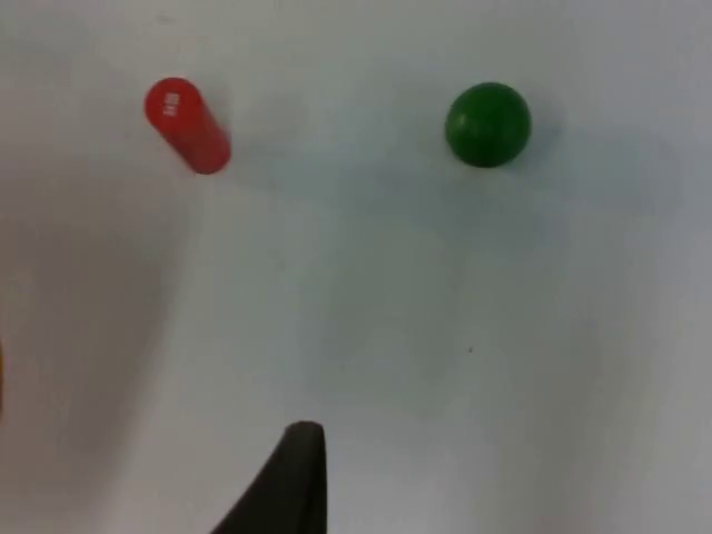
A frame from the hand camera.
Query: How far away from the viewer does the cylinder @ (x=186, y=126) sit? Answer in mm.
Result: 335 mm
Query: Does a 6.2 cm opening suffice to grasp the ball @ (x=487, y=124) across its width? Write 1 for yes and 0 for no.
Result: 1
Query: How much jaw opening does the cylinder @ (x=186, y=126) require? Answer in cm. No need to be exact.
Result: 3 cm
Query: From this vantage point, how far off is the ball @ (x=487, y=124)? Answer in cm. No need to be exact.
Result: 35 cm
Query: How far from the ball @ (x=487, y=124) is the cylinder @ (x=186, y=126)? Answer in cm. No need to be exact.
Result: 15 cm
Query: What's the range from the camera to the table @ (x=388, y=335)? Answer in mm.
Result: 366 mm
